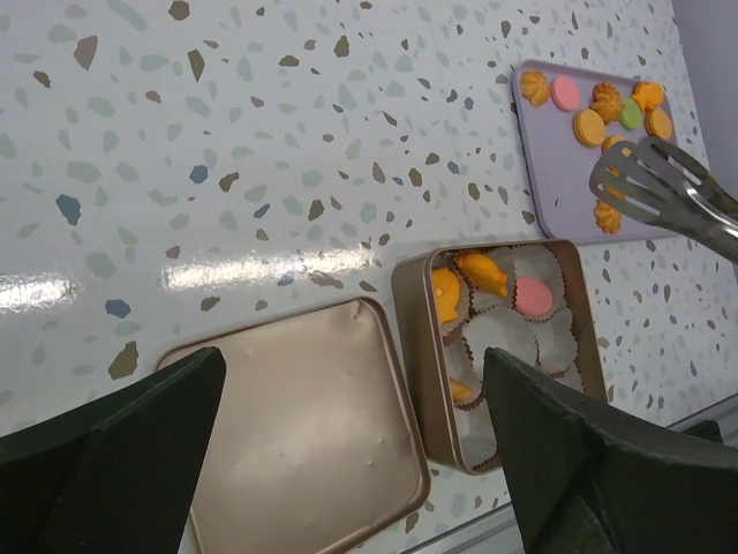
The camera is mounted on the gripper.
Q: How far does the purple tray at (554, 186) lie from the point of view of this shot?
A) 519 mm B) 272 mm
A: A
Q: How far does the spot at (35, 126) lie from the point of view of this shot?
A) 295 mm B) 593 mm C) 147 mm
A: A
Q: How far does the spot at (551, 372) lie from the point of view of this shot?
A) 896 mm B) 443 mm
A: B
